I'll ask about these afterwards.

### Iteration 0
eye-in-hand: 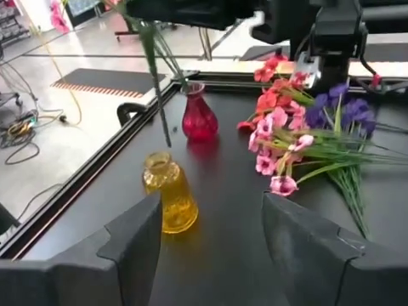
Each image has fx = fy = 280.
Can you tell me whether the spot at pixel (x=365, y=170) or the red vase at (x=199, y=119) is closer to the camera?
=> The spot at pixel (x=365, y=170)
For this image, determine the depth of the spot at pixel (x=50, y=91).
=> 3111 millimeters
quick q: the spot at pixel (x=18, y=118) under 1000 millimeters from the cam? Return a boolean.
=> False
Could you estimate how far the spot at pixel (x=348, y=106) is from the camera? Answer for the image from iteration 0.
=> 485 millimeters

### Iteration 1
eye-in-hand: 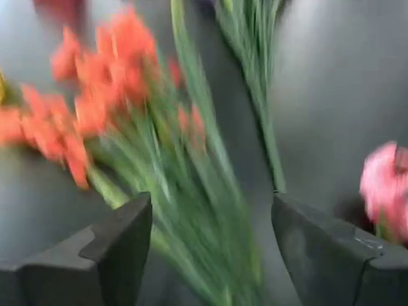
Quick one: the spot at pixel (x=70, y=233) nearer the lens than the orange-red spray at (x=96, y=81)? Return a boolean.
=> True
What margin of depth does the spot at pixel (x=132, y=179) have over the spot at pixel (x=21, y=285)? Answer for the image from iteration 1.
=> 134 millimeters

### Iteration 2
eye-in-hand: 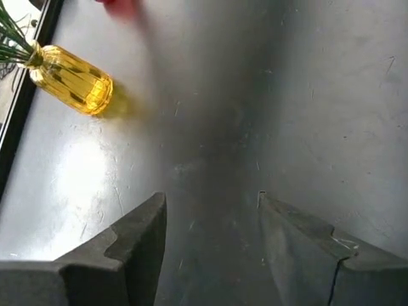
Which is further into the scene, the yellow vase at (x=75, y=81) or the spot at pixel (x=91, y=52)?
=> The spot at pixel (x=91, y=52)
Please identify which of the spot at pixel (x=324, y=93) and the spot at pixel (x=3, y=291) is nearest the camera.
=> The spot at pixel (x=3, y=291)
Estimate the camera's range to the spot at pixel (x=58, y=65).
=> 304 millimeters
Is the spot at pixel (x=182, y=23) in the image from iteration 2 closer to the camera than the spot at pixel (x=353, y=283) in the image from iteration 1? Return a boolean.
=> False
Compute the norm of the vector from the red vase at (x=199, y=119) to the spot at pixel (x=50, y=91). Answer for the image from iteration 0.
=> 3235 millimeters
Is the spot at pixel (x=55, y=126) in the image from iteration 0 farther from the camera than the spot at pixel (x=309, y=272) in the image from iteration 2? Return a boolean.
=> True
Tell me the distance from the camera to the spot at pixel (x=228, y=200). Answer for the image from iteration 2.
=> 267 millimeters
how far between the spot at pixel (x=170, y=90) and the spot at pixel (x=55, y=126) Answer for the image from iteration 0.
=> 2176 millimeters
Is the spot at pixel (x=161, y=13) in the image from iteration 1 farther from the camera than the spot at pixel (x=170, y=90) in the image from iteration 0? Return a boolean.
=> False
